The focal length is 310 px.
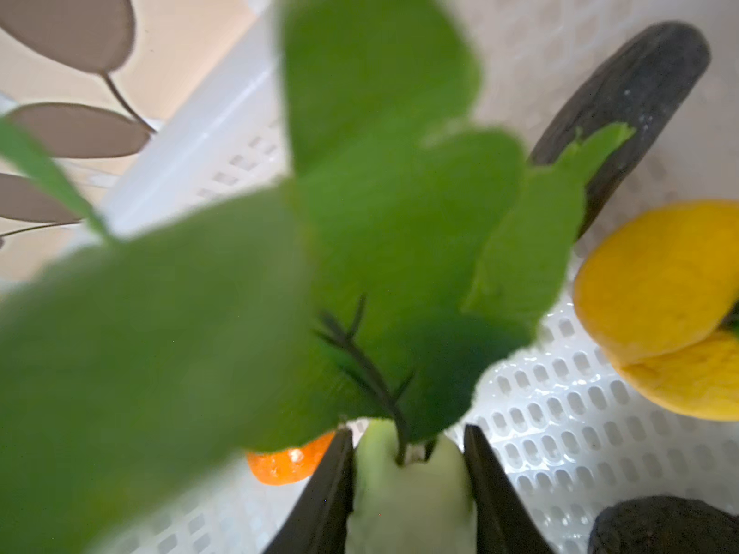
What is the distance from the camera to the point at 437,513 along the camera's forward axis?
70 mm

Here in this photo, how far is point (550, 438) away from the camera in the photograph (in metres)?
0.143

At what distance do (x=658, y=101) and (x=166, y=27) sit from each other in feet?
0.984

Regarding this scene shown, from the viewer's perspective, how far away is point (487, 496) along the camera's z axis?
66mm

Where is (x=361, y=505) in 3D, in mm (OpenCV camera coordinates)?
(-1, 51, 76)

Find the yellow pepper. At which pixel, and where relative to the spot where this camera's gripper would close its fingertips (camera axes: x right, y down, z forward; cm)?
(701, 307), offset (7.6, -4.0, -2.4)

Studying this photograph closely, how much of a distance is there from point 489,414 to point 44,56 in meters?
0.353

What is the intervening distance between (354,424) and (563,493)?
12.2 cm

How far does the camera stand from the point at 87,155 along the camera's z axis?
0.317m

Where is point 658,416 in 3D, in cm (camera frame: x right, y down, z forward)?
(12.3, 5.6, 11.8)

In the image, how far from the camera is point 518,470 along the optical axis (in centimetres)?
15.3

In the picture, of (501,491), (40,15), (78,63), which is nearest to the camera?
(501,491)

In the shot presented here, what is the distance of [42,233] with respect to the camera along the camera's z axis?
1.294 ft

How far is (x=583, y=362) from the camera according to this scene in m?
0.132

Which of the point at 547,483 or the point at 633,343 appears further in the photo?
the point at 547,483

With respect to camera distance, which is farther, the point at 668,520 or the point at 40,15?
the point at 40,15

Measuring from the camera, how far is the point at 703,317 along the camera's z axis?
0.071 metres

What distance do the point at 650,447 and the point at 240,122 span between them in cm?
20.2
